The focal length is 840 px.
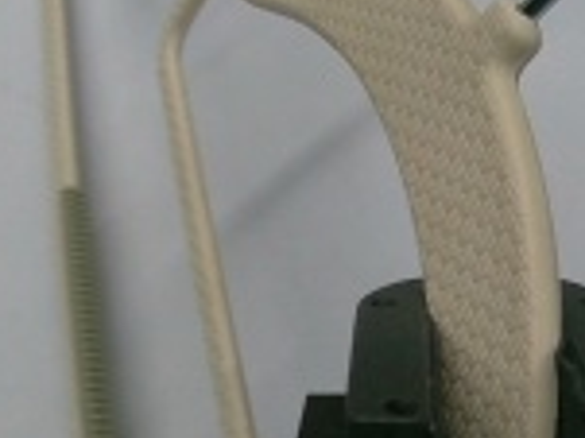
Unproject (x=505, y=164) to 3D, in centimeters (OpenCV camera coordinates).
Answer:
(2.1, -0.5, 8.0)

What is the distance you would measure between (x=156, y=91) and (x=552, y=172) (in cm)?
11.0

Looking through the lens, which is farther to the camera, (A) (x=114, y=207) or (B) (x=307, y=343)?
(A) (x=114, y=207)

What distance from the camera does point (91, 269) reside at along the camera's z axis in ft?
0.688

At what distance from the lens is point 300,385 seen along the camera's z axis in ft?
0.592

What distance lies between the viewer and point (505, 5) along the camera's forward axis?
0.087 meters

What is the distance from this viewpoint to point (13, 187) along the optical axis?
0.753 feet

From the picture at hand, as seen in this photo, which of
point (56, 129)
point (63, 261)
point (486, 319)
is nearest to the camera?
point (486, 319)

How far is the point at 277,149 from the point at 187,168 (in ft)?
0.076

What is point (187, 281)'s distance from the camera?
7.95 inches

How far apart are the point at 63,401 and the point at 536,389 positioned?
13.9 centimetres

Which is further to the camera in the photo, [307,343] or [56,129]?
[56,129]

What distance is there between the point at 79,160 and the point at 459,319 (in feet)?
0.553

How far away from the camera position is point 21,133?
0.241 metres

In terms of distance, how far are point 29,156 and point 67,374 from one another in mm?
68

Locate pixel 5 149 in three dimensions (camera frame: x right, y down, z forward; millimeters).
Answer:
(-76, -18, 239)

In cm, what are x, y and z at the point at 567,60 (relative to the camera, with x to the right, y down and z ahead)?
(7.3, -4.2, 21.9)

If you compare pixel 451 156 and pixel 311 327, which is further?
pixel 311 327

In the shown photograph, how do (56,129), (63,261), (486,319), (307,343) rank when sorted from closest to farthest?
(486,319)
(307,343)
(63,261)
(56,129)

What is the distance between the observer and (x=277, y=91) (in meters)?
0.231

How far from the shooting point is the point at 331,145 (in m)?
0.217

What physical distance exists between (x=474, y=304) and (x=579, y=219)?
0.401ft

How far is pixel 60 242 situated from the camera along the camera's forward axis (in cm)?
21.6
